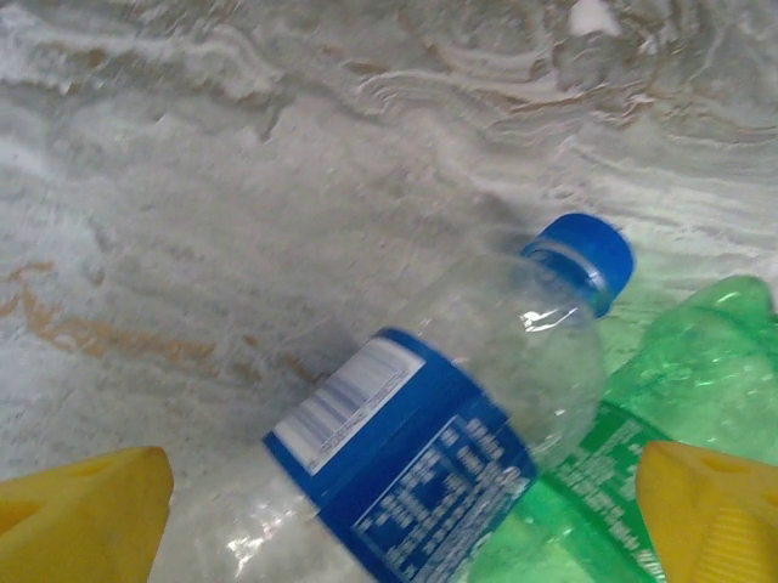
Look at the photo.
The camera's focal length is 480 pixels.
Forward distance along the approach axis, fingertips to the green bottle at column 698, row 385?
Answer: Estimated 0.042 m.
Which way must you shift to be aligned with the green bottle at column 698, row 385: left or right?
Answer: For the green bottle at column 698, row 385, it's right.
